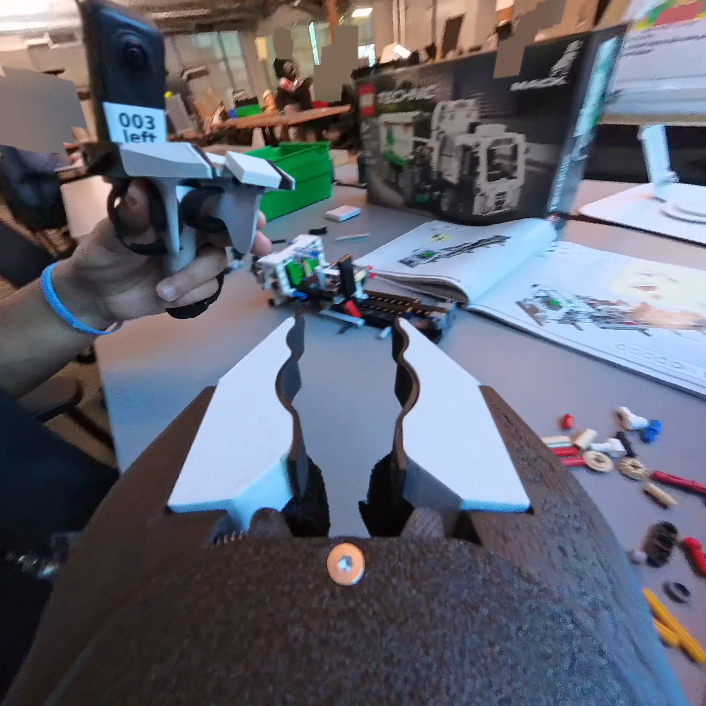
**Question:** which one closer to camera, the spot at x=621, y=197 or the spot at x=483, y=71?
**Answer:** spot at x=483, y=71

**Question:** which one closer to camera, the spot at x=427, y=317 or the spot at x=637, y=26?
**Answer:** spot at x=427, y=317

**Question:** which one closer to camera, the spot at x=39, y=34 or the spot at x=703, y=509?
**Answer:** spot at x=703, y=509

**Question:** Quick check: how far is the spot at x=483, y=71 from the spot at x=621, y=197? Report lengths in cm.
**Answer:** 27.6

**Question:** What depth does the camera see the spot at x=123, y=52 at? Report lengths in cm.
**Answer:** 20.3

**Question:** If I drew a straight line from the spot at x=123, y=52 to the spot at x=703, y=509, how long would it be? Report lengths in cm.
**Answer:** 43.4

